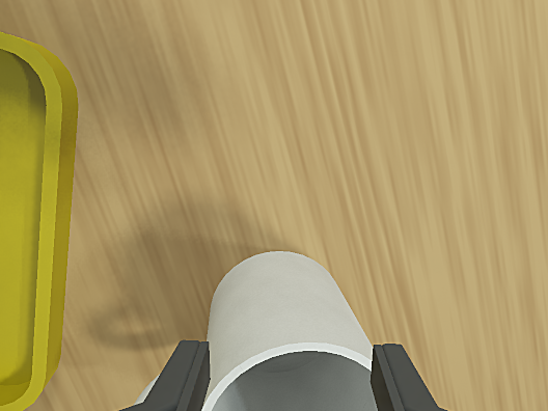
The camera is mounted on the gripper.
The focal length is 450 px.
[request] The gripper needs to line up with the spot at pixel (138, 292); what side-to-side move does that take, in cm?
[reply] 7.9 cm left
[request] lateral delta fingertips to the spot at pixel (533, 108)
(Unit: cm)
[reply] 12.5 cm right
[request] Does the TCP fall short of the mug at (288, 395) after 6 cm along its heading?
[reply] Yes
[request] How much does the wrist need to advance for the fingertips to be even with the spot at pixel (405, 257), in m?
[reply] 0.138 m
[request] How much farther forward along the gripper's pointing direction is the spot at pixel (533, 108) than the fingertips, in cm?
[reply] 14.8 cm
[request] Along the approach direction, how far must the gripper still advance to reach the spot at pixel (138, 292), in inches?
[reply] 4.7 in
